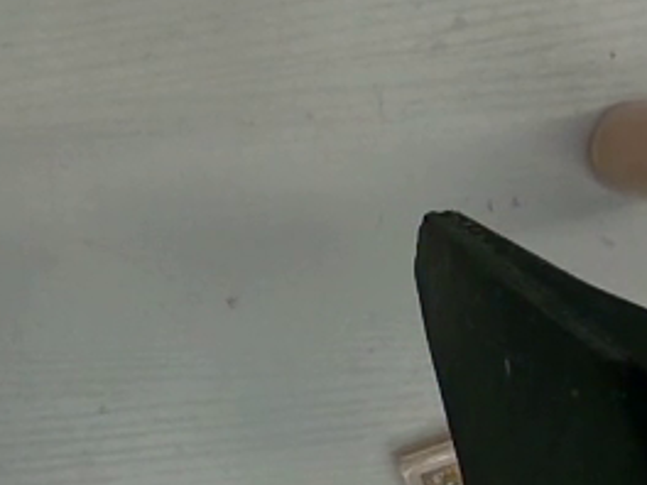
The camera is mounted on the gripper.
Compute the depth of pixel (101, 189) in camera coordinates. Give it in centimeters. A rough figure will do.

31 cm

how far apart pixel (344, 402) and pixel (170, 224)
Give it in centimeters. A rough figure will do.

8 cm

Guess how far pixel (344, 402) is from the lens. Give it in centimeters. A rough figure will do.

32 cm

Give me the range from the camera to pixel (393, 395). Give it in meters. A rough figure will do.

0.32 m

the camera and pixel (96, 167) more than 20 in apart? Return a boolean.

False

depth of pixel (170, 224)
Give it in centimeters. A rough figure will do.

31 cm

